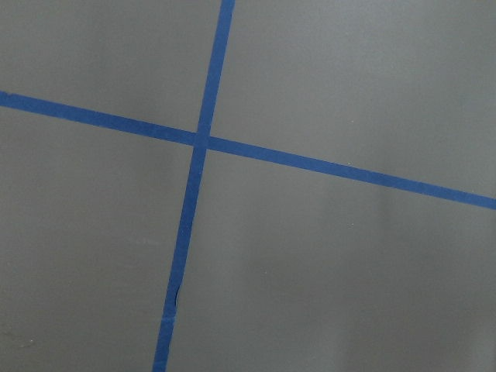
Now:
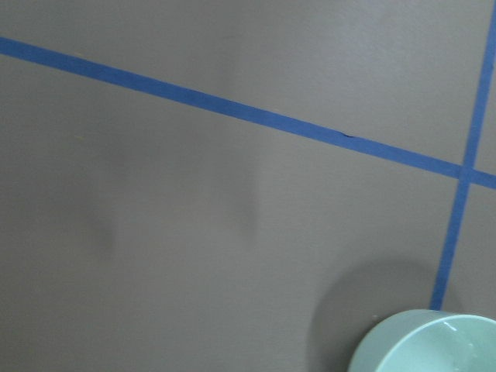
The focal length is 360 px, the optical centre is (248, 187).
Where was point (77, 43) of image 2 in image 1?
[351, 157]
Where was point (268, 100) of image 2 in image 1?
[470, 185]
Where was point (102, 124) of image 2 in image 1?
[369, 214]
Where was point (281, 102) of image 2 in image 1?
[478, 186]
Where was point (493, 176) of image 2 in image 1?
out of view
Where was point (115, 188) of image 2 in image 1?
[379, 259]
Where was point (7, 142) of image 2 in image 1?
[310, 234]
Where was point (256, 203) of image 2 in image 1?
[464, 259]
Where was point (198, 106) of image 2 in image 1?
[428, 195]
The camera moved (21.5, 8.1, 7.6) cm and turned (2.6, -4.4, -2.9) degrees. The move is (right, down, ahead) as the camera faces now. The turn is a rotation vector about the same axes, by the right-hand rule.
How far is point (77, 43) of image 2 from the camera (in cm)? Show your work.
Same point in image 1: (351, 157)
Lens distortion: small
With the camera's turn undone = (351, 157) rotated by (-2.6, 4.4, 2.9) degrees = (382, 179)
Shift in x = 382 - 77 = 305 px
Pixels from centre = 382 - 248 = 134 px
Depth = (focal length * move right - pixels from centre * move ahead) / shift = (360 * 21.5 - 134 * 7.6) / 305 = (7740 - 1018.4) / 305 = 6721.6 / 305 = 22.0 cm
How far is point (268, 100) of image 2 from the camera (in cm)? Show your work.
Same point in image 1: (470, 185)
Lens distortion: small
With the camera's turn undone = (470, 185) rotated by (-2.6, 4.4, 2.9) degrees = (510, 214)
Shift in x = 510 - 268 = 242 px
Pixels from centre = 510 - 248 = 262 px
Depth = (focal length * move right - pixels from centre * move ahead) / shift = (360 * 21.5 - 262 * 7.6) / 242 = (7740 - 1991.2) / 242 = 5748.8 / 242 = 23.8 cm
